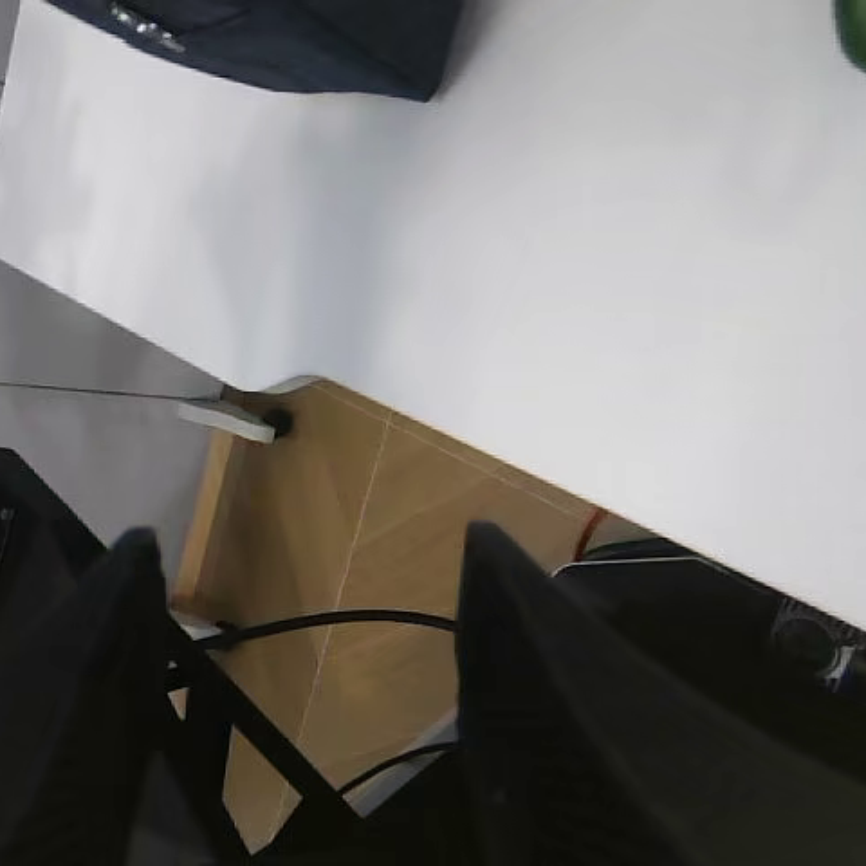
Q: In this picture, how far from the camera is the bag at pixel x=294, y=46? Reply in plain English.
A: Somewhere near 13.5 in.
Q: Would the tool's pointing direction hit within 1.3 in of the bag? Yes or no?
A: No.
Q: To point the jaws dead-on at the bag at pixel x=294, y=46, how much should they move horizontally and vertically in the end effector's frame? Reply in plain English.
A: Shift 0.1 in right and 2.2 in up.
